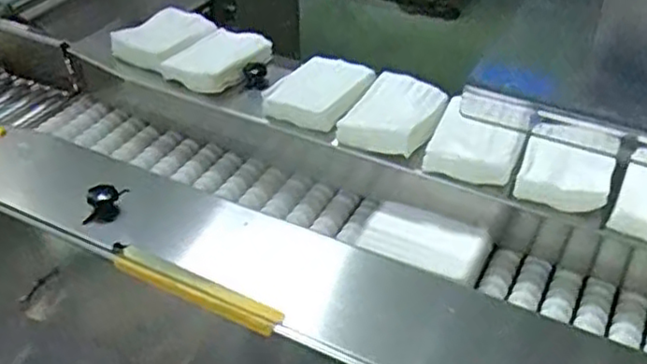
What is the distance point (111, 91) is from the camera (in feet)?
2.637

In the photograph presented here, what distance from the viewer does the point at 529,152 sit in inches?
22.81

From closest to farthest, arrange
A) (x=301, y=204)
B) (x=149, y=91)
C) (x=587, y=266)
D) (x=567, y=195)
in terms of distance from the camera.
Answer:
(x=567, y=195)
(x=587, y=266)
(x=301, y=204)
(x=149, y=91)

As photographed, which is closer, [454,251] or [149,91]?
[454,251]

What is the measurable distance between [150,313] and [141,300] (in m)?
0.026

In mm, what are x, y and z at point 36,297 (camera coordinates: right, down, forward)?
(-390, 157, 933)

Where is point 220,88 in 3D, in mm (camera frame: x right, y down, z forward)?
(-105, -96, 697)

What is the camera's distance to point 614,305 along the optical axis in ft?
1.847

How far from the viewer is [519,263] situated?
601 millimetres

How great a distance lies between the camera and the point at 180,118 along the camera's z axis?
75.1 cm

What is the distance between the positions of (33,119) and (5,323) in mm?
322

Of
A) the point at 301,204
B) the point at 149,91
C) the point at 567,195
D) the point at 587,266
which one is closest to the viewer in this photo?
the point at 567,195

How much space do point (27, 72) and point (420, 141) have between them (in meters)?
0.510

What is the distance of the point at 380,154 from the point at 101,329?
589 millimetres

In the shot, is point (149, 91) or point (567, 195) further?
point (149, 91)

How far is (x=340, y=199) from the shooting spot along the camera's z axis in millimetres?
664

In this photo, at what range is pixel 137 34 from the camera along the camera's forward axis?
0.760 metres

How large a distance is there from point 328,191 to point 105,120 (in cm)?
27.9

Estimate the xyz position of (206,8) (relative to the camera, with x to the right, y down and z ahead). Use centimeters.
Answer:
(-16.9, -25.1, 98.9)

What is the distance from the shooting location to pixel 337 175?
2.244ft

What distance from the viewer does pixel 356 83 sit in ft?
2.194

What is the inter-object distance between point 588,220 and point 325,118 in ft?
0.812

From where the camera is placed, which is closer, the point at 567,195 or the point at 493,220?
the point at 567,195
